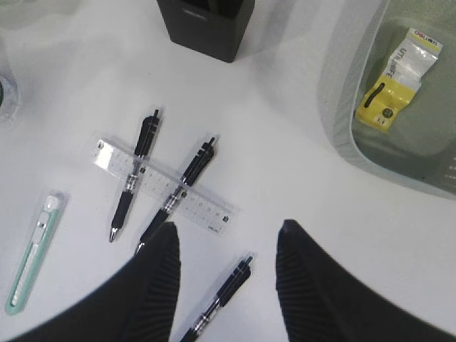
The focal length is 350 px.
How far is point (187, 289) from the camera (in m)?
0.363
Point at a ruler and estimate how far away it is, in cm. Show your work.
Position in the image: (209, 211)
Endpoints: (95, 145), (230, 223)
Size in pixels = √((230 - 95)² + (223 - 145)²) = 156 px
True size ≈ 16.6 cm
Depth = focal length · true size / size in pixels = 350 · 16.6 / 156 = 37.2 cm
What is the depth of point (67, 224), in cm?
36.9
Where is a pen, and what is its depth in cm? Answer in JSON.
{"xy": [151, 121], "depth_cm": 36.9}
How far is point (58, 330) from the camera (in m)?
0.062
